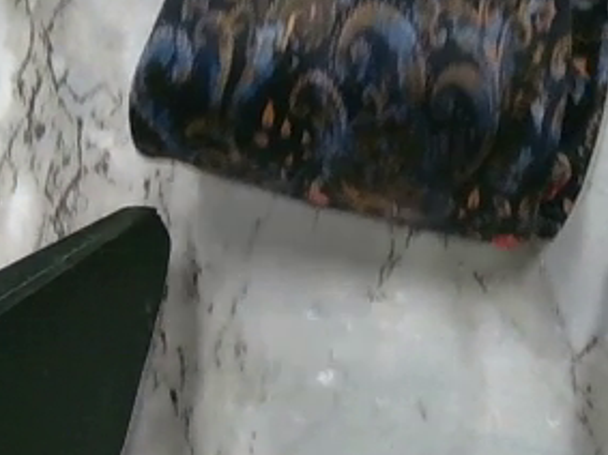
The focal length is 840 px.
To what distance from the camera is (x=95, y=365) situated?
130 mm

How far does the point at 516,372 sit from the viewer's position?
5.89 inches

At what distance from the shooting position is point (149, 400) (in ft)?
0.532

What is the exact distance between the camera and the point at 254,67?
0.127 meters

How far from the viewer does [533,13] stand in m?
0.118

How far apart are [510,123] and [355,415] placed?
63 millimetres

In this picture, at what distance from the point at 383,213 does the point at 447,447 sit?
0.145 feet

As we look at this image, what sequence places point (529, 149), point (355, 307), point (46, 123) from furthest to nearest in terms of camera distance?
point (46, 123), point (355, 307), point (529, 149)

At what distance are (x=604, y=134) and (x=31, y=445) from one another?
0.111 m

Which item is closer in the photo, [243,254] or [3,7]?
[243,254]

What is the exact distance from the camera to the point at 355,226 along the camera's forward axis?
16.2 centimetres

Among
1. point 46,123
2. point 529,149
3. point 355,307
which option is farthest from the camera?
point 46,123

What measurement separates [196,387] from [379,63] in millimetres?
72

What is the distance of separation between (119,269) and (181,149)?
21mm

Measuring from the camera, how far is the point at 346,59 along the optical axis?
0.123m

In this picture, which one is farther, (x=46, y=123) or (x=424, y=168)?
(x=46, y=123)

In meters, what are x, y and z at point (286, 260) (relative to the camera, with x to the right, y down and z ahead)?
(-0.003, 0.006, 0.163)

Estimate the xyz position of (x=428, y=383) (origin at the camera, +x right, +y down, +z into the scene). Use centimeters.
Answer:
(2.3, 2.8, 15.2)

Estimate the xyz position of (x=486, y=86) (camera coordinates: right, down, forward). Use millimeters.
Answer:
(26, -20, 118)

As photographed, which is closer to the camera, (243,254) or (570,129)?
(570,129)

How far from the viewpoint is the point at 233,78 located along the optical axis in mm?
128

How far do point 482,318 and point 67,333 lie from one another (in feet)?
0.237

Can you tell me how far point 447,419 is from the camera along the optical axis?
0.150m
